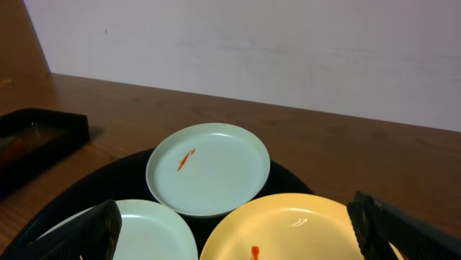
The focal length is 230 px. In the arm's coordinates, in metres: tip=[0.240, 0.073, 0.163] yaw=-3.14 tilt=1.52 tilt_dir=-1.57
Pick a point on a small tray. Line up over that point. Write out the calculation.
Small tray: pixel (58, 141)
Where the gripper would land: below the image
Gap right in the image ~ -0.303 m
Gap up in the image ~ 0.282 m
Image right, in the arm's axes = (cos(yaw), sin(yaw)) = (cos(-3.14), sin(-3.14)) = (-1.000, -0.002)
Image up, in the arm's axes = (-sin(yaw), cos(yaw)) = (0.002, -1.000)
Move = gap right * image right + gap up * image up = -0.303 * (-1.000, -0.002) + 0.282 * (0.002, -1.000) = (0.304, -0.281) m
Target = tip + move = (0.240, 0.073) + (0.304, -0.281) = (0.544, -0.208) m
Length of the move = sqrt(0.304**2 + (-0.281)**2) = 0.414 m
Lined up to begin with (within 0.02 m)? 0.414 >= 0.02, so no
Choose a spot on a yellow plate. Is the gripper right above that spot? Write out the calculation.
Yellow plate: pixel (297, 226)
Where the gripper would land: below the image
Gap right in the image ~ 0.078 m
Gap up in the image ~ 0.120 m
Image right, in the arm's axes = (cos(yaw), sin(yaw)) = (cos(-3.14), sin(-3.14)) = (-1.000, -0.002)
Image up, in the arm's axes = (-sin(yaw), cos(yaw)) = (0.002, -1.000)
Move = gap right * image right + gap up * image up = 0.078 * (-1.000, -0.002) + 0.120 * (0.002, -1.000) = (-0.078, -0.120) m
Target = tip + move = (0.240, 0.073) + (-0.078, -0.120) = (0.162, -0.047) m
Length of the move = sqrt((-0.078)**2 + (-0.120)**2) = 0.143 m
Lined up (within 0.02 m)? 0.143 >= 0.02, so no
